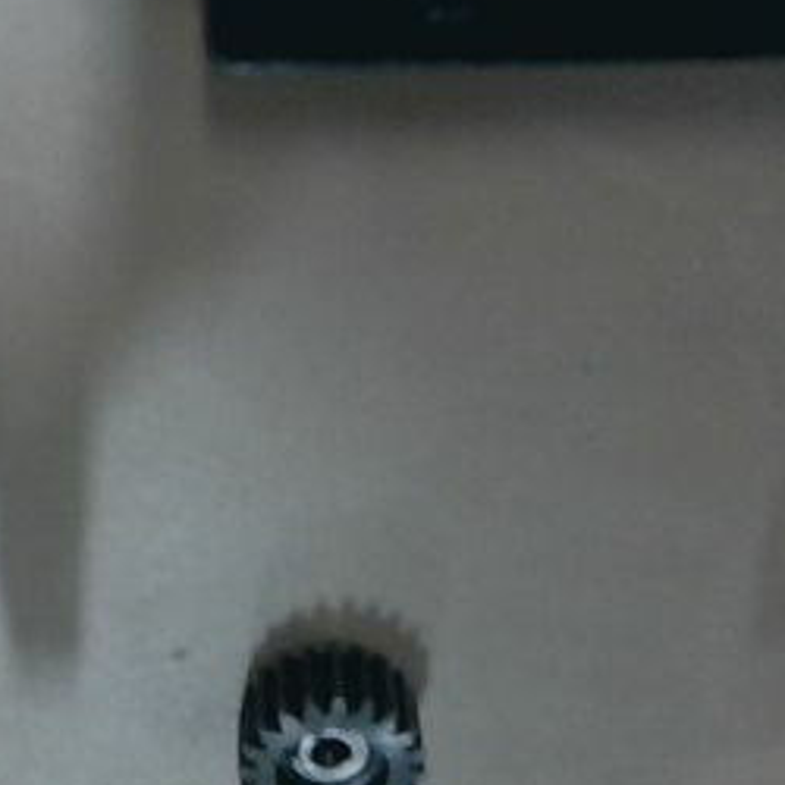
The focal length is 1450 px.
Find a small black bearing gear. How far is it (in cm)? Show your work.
Position in the image: (328, 717)
Opposite edges: (240, 741), (419, 741)
Apparent size = 419 − 240 = 179 px
True size ≈ 2.3 cm
Depth = focal length × true size ÷ apparent size = 1450 × 2.3 ÷ 179 = 18.6 cm
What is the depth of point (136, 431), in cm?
17.7
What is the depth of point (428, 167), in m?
0.161
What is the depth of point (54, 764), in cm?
20.1
